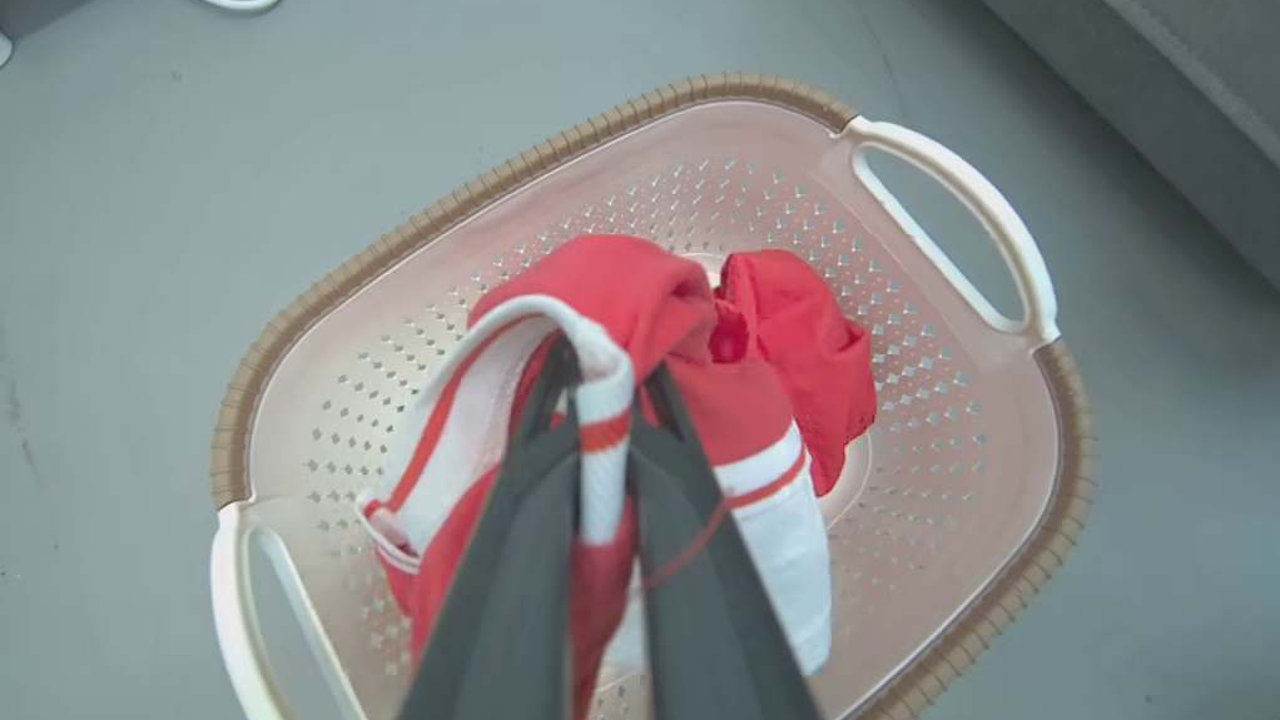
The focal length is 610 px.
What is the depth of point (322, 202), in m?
0.416
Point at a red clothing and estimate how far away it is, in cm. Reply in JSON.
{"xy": [803, 343], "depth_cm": 27.3}
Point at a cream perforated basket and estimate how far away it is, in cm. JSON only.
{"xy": [948, 462], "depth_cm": 27.0}
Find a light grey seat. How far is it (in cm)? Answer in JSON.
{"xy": [1197, 25], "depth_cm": 28.1}
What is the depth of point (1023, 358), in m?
0.230
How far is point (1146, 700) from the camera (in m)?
0.316
